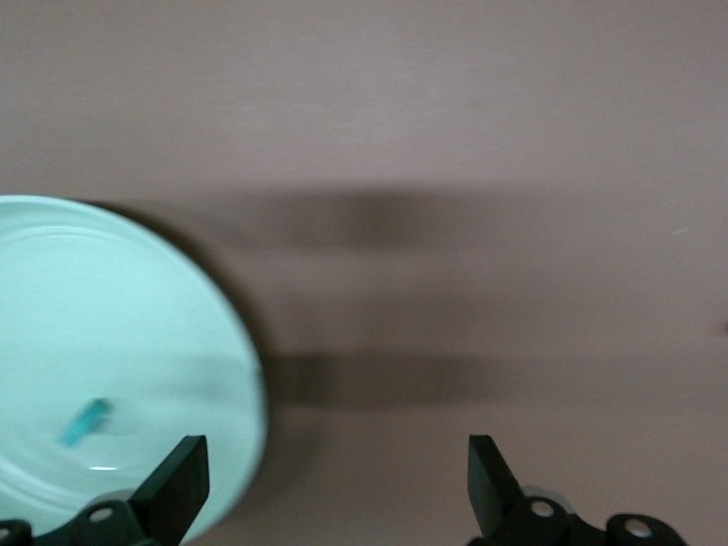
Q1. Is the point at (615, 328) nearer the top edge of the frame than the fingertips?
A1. yep

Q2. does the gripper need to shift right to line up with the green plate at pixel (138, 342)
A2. nope

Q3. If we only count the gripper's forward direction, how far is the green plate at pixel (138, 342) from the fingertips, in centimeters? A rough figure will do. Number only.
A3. 7

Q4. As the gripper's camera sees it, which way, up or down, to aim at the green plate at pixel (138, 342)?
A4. up

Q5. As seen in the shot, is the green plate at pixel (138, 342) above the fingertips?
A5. yep

